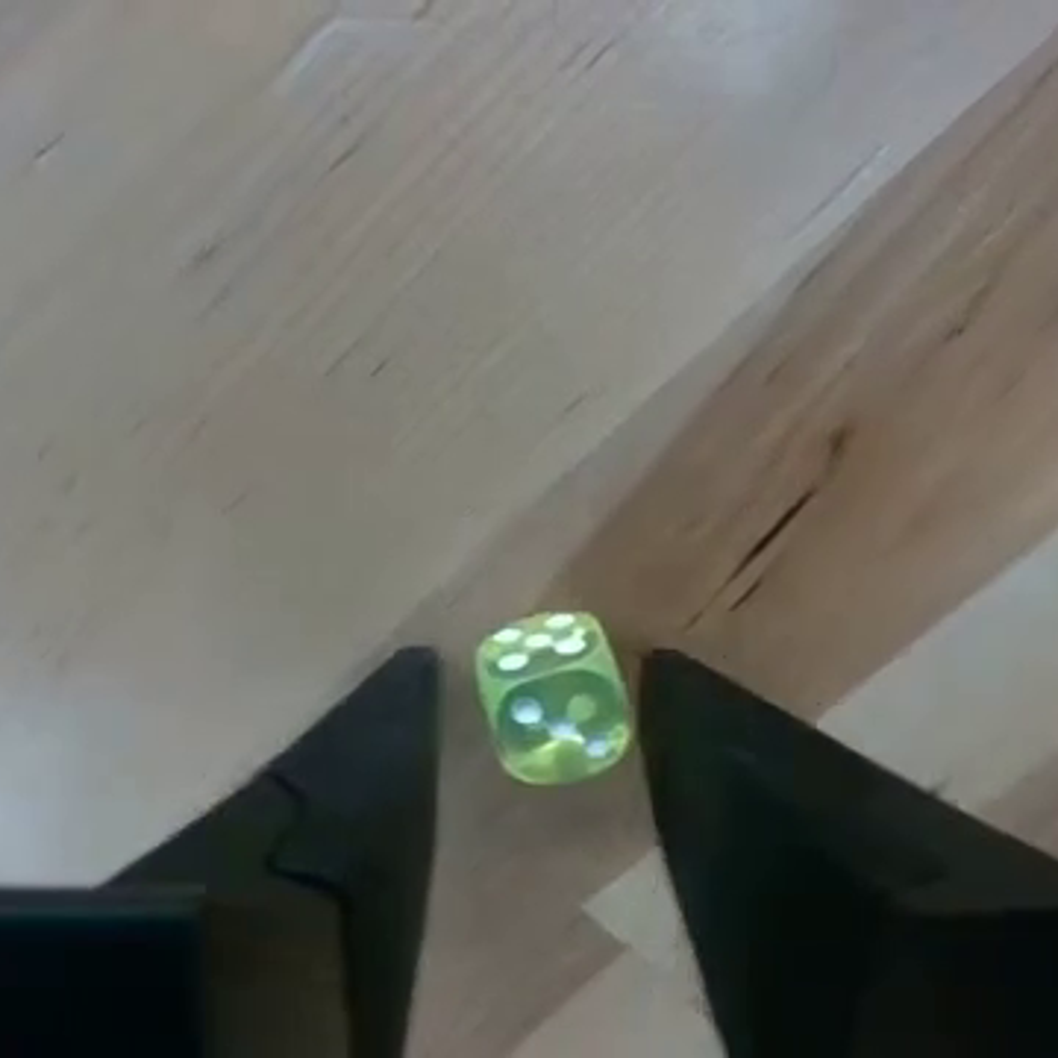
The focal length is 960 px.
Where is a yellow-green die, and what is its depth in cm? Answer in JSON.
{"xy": [551, 700], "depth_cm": 10.3}
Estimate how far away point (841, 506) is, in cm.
10.8
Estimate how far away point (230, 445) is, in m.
0.100
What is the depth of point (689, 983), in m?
0.127
